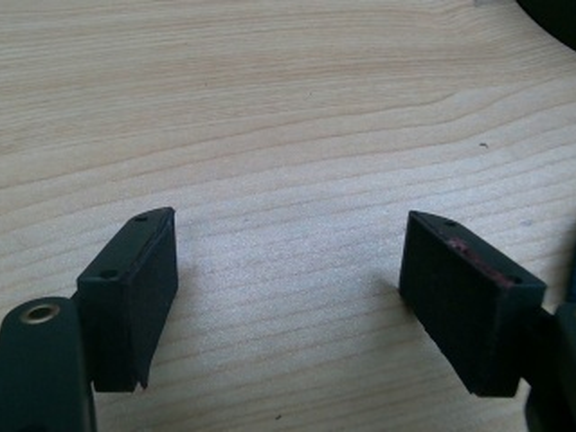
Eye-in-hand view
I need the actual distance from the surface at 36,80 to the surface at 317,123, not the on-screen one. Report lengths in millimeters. 105mm
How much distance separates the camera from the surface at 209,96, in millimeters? 139mm
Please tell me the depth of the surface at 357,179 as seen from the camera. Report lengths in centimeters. 12.7cm
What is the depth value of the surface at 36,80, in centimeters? 13.6cm
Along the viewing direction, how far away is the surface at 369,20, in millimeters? 170mm
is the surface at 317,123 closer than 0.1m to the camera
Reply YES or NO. NO
